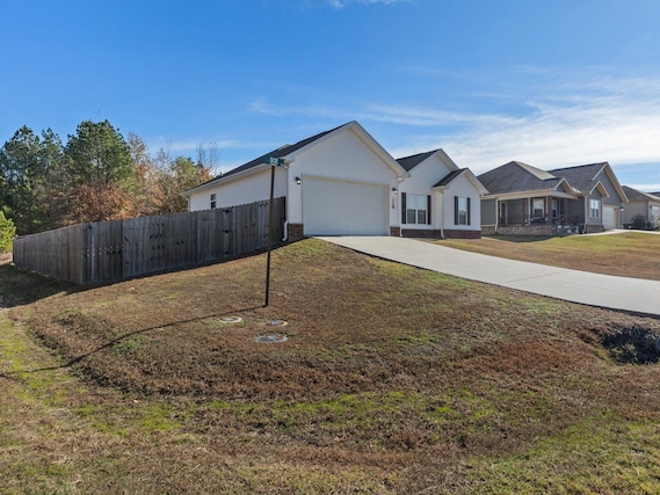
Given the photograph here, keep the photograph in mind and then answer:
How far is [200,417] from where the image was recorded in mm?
4019

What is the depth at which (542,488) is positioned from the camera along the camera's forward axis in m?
2.72

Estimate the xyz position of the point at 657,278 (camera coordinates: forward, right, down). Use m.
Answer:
(10.42, 8.51, 0.81)

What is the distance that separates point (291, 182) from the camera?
49.8ft

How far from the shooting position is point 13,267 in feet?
74.1

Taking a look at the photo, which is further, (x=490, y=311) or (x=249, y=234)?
(x=249, y=234)

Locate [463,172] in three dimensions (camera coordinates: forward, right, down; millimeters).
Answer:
(22658, 7485, -4225)

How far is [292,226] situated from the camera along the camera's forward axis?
15.2 metres

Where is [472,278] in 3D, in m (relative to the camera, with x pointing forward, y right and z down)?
(9.19, 3.25, 0.71)

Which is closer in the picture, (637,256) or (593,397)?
(593,397)

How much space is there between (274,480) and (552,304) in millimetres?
5978

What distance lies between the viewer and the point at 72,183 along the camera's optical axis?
110ft

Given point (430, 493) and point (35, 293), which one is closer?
point (430, 493)

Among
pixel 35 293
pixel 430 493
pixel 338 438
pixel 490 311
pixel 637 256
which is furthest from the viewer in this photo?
pixel 637 256

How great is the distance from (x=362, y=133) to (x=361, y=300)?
11.4 metres

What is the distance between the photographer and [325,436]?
3.61 meters

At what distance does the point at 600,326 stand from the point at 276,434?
5.07 m

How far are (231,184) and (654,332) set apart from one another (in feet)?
55.2

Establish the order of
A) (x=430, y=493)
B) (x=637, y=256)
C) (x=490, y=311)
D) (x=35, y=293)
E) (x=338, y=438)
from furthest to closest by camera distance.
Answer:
(x=637, y=256) > (x=35, y=293) > (x=490, y=311) > (x=338, y=438) > (x=430, y=493)

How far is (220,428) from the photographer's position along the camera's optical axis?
12.5ft

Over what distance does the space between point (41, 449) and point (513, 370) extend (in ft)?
15.4

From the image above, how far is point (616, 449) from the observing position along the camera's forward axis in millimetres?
3155

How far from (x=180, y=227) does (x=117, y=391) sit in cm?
976
